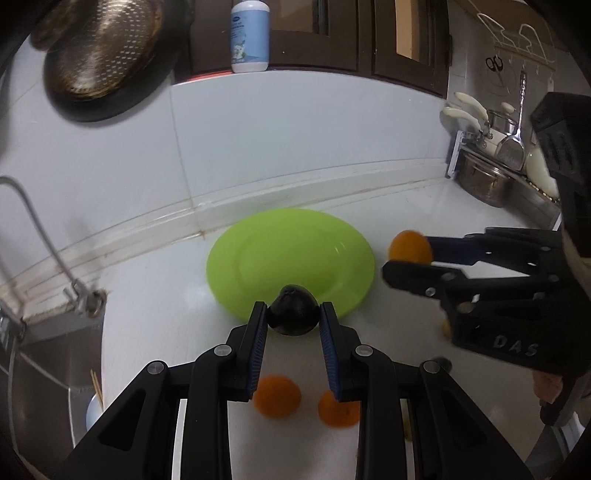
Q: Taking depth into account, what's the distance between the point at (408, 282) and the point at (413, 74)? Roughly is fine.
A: 0.61 metres.
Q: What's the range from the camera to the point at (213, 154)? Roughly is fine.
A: 0.31 metres.
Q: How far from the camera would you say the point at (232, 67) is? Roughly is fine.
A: 0.26 metres.
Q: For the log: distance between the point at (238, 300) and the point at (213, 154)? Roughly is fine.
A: 0.22 metres.
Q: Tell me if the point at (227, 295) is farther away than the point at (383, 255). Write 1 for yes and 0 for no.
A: 0
